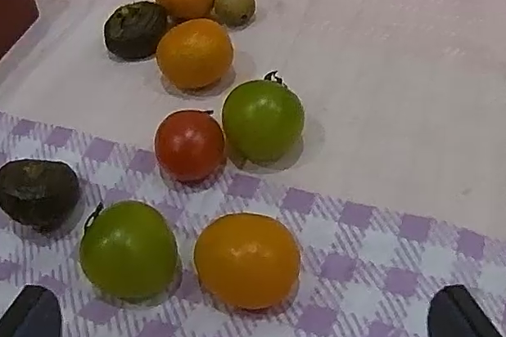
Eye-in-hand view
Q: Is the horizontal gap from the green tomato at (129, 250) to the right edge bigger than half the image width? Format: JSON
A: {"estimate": "yes"}
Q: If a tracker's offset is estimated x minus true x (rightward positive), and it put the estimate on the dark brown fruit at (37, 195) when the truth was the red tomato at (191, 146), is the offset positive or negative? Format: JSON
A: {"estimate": "negative"}
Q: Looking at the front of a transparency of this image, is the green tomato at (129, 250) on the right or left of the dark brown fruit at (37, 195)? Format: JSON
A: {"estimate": "right"}
